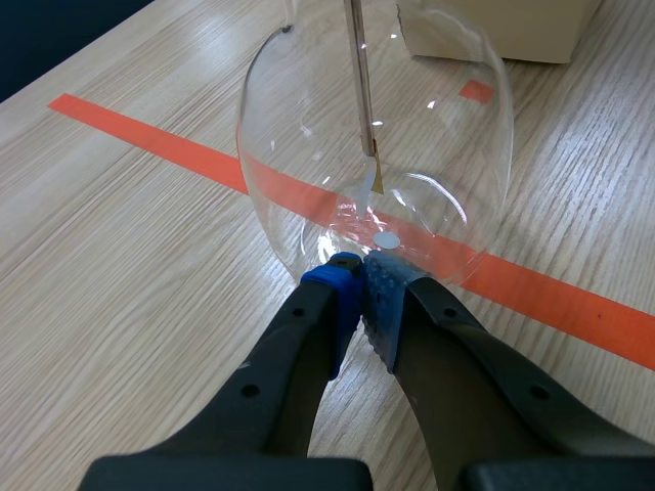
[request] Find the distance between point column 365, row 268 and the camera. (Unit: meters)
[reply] 0.12 m.
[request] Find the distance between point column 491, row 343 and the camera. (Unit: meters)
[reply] 0.08 m.
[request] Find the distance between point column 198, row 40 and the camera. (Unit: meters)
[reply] 0.35 m.
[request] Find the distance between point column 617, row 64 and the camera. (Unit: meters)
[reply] 0.21 m.
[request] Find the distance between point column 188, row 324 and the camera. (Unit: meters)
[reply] 0.18 m.
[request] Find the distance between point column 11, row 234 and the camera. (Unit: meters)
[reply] 0.24 m.
